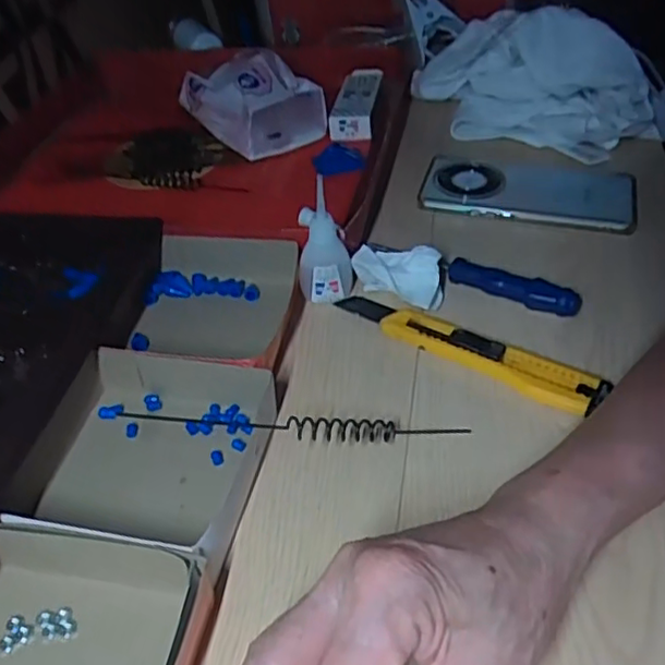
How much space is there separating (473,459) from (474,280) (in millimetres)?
146

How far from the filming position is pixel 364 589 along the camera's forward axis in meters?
0.230

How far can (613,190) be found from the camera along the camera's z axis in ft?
1.769

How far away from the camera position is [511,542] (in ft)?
0.842

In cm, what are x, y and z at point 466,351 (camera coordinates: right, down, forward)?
(8.0, 1.1, 40.9)

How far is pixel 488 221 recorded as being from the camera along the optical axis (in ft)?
1.732

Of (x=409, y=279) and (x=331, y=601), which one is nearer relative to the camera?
(x=331, y=601)

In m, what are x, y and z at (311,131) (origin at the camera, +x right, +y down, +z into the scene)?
(-0.020, -0.187, 0.631)

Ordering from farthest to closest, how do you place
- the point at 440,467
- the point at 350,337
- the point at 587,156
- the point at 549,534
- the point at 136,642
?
the point at 587,156, the point at 350,337, the point at 440,467, the point at 136,642, the point at 549,534

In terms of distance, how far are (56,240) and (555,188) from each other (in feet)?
1.245

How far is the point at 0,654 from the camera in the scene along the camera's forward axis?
0.299 m

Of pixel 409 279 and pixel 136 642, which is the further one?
pixel 409 279

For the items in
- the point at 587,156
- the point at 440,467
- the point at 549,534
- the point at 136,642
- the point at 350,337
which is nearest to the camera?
the point at 549,534

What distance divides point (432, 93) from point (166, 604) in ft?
1.771

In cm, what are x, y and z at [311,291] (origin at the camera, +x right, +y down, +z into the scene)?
(-1.5, -2.8, 46.4)

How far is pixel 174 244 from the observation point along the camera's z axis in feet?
1.576

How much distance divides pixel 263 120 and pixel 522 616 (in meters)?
0.459

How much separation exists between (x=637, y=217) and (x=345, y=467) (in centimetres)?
31.8

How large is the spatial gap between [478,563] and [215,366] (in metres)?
0.193

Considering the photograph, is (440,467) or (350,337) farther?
(350,337)

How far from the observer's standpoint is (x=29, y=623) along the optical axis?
1.017 ft

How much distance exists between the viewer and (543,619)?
247 mm

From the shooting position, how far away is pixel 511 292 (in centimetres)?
45.0
